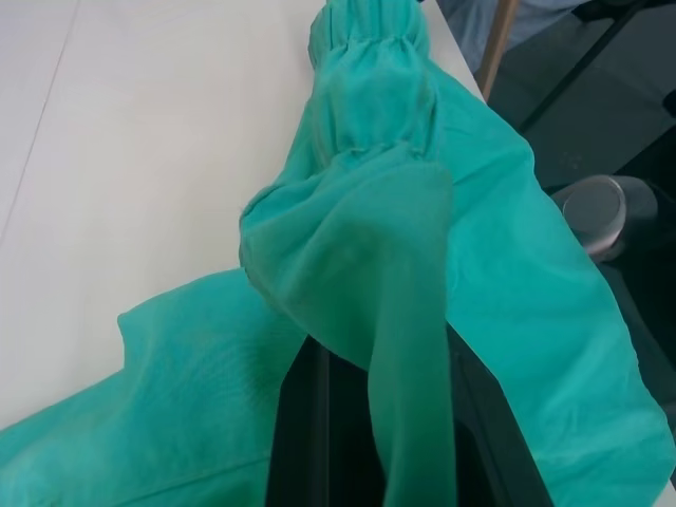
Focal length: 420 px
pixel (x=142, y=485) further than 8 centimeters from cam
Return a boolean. true
